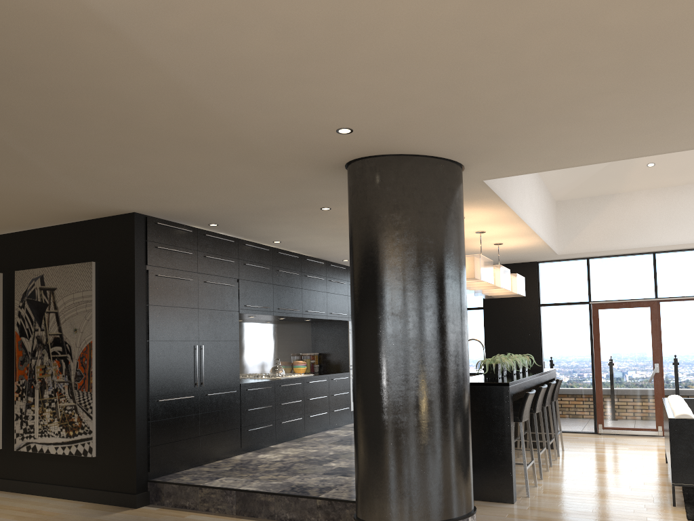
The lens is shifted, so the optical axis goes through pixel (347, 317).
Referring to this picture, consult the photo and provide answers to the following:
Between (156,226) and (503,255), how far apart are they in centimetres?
521

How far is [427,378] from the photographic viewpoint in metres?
4.08

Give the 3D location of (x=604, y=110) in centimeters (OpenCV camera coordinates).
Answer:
(148, -119, 343)

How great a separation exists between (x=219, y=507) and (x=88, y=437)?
154 cm

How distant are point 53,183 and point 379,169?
254cm

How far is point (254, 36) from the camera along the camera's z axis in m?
2.53

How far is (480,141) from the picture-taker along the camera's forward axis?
12.8ft

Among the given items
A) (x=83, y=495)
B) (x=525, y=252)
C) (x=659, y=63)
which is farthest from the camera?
(x=525, y=252)

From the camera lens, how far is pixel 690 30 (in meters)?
2.57

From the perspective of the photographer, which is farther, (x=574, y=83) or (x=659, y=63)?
(x=574, y=83)

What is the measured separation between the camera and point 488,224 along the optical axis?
6.59 metres

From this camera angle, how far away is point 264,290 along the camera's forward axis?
293 inches

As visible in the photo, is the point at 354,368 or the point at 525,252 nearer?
the point at 354,368

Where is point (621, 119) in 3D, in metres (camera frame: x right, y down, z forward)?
(1.64, -1.19, 3.57)

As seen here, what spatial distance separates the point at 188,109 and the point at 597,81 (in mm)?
2162

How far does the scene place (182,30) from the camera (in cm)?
247

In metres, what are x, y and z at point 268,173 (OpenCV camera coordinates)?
(-0.59, -1.08, 4.49)

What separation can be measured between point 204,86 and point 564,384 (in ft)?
26.3

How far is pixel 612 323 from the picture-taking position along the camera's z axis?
913cm

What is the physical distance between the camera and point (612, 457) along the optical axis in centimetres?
731

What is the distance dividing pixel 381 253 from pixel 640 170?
5.65 metres

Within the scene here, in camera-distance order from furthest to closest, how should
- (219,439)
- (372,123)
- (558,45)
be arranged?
(219,439) > (372,123) > (558,45)

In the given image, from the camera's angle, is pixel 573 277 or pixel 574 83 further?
pixel 573 277
